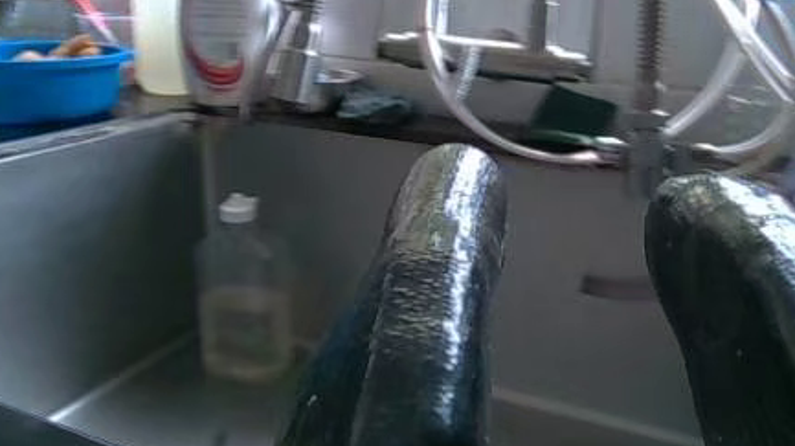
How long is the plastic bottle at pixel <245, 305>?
Maybe 6.5 inches.
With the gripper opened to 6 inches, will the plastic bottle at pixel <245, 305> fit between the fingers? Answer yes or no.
yes
